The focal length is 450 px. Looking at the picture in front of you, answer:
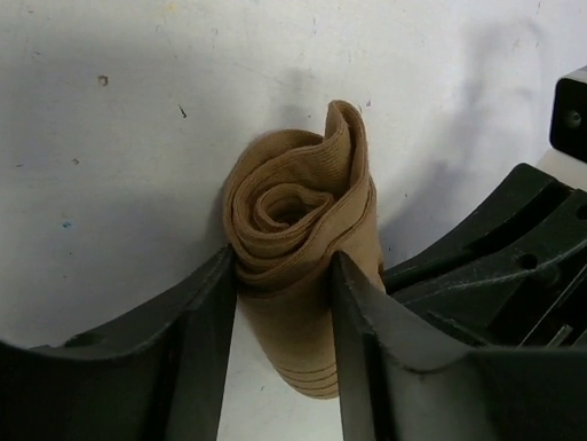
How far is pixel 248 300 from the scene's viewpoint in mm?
147

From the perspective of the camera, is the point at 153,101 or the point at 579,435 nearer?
the point at 579,435

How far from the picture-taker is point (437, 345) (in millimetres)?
74

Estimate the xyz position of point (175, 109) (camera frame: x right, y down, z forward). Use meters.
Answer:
(-0.036, -0.034, 0.137)

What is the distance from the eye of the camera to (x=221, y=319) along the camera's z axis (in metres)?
0.119

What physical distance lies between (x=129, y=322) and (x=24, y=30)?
74 millimetres

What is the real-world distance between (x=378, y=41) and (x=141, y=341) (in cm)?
17.4

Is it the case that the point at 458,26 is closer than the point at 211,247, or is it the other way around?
the point at 211,247

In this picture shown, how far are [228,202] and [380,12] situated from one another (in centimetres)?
11.5

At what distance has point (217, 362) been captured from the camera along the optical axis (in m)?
0.115

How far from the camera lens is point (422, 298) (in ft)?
0.573

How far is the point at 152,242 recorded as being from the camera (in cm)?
14.3

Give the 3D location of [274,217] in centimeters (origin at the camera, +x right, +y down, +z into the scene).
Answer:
(-0.7, -0.1, 15.4)

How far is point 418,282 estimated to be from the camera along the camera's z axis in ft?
0.631

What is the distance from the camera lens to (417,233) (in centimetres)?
27.4

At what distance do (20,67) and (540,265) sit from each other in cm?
18.8

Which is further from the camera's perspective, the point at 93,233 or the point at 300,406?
the point at 300,406
